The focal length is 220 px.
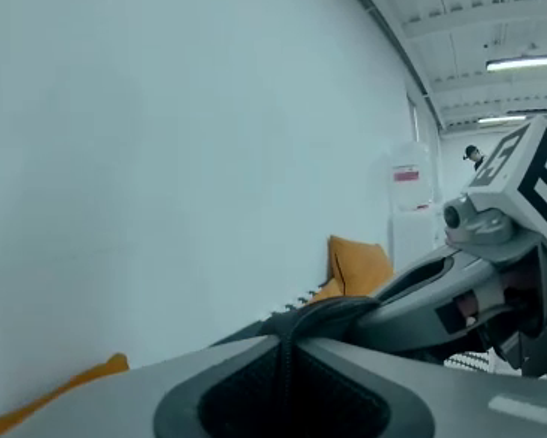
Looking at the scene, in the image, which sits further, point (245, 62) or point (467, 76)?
point (467, 76)

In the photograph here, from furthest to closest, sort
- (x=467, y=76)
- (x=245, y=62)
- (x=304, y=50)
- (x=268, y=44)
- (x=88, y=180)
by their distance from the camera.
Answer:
1. (x=467, y=76)
2. (x=304, y=50)
3. (x=268, y=44)
4. (x=245, y=62)
5. (x=88, y=180)

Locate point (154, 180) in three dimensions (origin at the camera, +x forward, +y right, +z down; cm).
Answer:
(49.8, -28.0, -9.2)

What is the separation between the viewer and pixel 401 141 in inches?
73.73

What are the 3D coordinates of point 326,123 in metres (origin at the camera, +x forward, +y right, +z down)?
(1.003, 0.246, -0.454)

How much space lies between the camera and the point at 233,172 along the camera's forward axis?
0.65 metres

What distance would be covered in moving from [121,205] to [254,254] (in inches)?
15.43

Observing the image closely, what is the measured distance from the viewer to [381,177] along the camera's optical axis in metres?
1.46

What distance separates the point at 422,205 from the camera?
4.534 ft

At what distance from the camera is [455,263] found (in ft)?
0.41

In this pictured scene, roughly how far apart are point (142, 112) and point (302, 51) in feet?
2.67

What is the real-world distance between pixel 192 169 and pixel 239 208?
17.7cm

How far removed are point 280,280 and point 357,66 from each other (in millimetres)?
1494

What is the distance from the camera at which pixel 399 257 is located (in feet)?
4.83

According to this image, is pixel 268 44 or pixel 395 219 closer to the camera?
pixel 268 44

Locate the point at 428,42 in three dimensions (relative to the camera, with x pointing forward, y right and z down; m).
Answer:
(2.080, 1.922, -2.277)

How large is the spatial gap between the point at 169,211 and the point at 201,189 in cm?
10.4

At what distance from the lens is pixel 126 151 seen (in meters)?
0.45

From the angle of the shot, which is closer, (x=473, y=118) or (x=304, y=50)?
(x=304, y=50)

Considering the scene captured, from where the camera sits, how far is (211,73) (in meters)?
0.60

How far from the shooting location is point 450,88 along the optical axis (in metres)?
2.92

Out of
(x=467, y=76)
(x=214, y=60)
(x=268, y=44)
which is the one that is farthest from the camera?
(x=467, y=76)

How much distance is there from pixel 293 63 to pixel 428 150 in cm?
113.8
